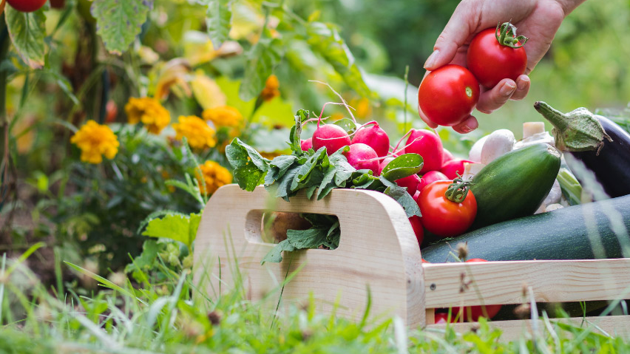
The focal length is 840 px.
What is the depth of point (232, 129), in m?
1.070
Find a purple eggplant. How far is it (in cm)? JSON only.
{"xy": [606, 152], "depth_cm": 79.2}
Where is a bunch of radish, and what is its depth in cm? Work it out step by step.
Position in the image: (381, 154)
Endpoints: (315, 131), (459, 176)
Size in the image = sqrt((459 - 315)^2 + (176 - 131)^2) = 151 px
True size: about 13.6 cm
Depth = focal length * true size / size in the image = 840 * 13.6 / 151 = 75.7 cm
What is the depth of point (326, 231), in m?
0.703
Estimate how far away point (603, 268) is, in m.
0.668
